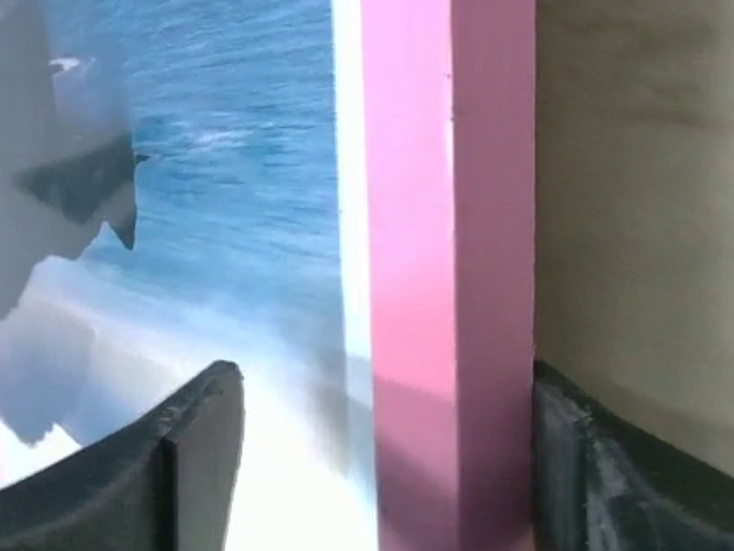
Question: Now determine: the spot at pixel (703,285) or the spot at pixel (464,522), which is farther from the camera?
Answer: The spot at pixel (703,285)

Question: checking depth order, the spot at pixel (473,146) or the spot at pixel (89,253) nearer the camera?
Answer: The spot at pixel (473,146)

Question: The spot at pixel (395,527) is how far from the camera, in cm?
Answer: 13.1 centimeters

